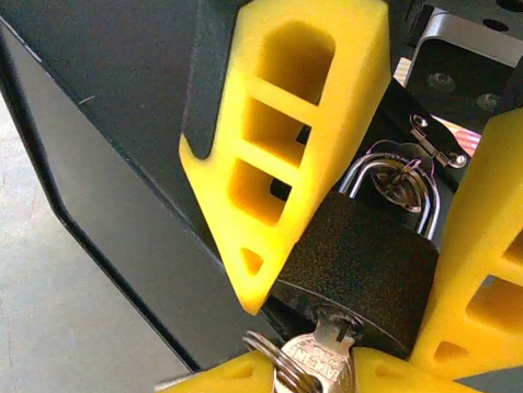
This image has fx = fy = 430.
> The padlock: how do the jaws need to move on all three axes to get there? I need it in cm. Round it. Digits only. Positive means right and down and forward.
1, -3, 0
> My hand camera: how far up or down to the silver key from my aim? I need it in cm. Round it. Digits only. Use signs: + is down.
-1
